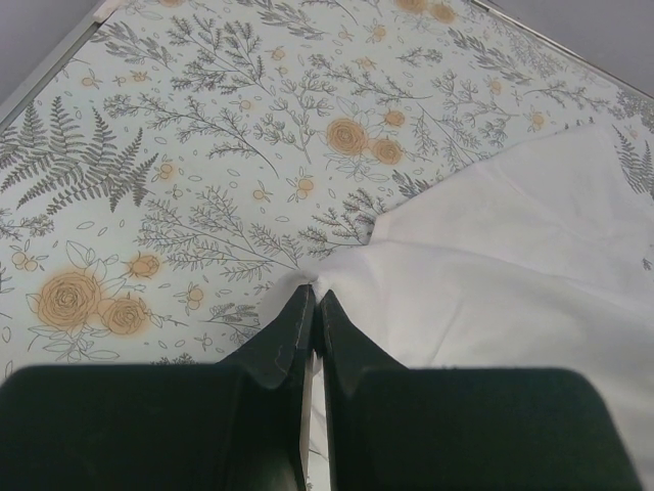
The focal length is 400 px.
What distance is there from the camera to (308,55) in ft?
1.29

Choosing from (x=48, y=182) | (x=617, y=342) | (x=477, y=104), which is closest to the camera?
(x=48, y=182)

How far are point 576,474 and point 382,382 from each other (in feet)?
0.05

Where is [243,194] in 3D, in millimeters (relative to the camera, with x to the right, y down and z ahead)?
(-63, -46, 337)

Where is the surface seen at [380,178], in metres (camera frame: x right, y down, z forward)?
(0.057, -0.065, 0.367)

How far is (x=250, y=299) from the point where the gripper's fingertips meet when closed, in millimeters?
172

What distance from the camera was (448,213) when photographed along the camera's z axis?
369 mm

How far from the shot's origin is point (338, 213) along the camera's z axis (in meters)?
0.35

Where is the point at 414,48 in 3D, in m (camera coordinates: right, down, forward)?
(0.102, -0.213, 0.423)

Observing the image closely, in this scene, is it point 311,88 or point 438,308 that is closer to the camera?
point 438,308

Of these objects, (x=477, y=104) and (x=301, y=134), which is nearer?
(x=301, y=134)

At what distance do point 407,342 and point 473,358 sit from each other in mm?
57

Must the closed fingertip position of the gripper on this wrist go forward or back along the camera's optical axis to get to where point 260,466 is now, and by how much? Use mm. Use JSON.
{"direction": "back", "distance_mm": 105}

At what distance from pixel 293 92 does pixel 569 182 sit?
0.29 m

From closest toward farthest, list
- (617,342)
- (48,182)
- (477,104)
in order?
(48,182) < (617,342) < (477,104)

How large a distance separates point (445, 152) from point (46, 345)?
36.9cm

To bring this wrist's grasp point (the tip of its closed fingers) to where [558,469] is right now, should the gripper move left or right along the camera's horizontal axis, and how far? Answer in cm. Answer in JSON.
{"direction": "right", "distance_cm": 1.9}

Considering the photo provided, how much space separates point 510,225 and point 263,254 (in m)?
0.23

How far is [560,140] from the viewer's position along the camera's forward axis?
424mm

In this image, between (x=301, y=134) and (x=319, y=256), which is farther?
(x=301, y=134)

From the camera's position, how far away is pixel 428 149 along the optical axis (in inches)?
15.24

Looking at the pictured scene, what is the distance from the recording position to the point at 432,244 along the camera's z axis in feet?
1.16

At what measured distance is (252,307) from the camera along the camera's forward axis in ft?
1.02

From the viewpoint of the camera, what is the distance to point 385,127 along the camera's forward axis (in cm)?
38.5

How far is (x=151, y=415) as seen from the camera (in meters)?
0.03

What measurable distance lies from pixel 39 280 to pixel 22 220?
0.163ft

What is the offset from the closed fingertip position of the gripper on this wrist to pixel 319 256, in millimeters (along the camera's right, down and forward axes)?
(2, -12, 184)
